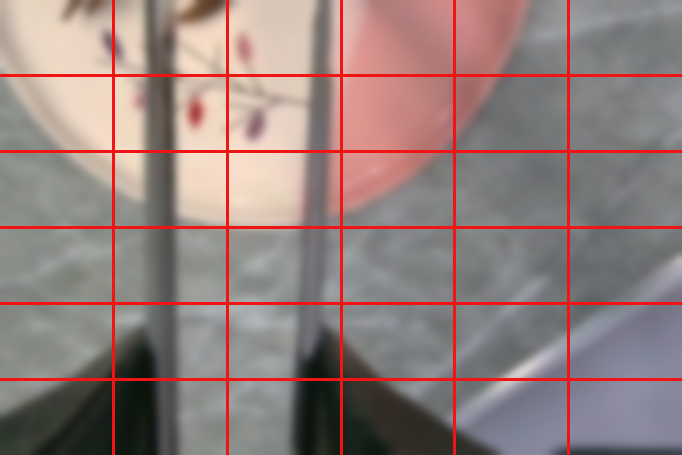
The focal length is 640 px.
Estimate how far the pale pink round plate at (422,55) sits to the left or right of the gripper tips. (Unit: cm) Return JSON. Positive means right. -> {"right_cm": 7.0}
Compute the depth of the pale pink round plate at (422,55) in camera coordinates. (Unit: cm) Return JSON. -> {"answer_cm": 25.2}
